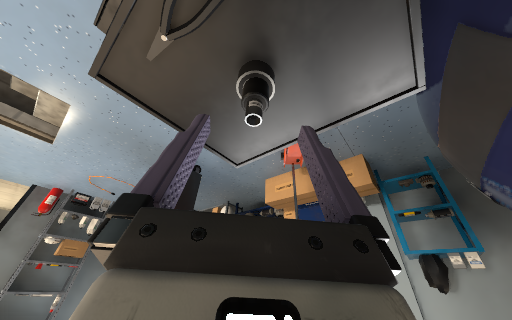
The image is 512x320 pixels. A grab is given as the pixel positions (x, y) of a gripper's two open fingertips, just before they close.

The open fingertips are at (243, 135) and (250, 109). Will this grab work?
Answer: No

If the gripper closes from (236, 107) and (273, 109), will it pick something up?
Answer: Yes

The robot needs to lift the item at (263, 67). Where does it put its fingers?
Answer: [[236, 104], [273, 106]]

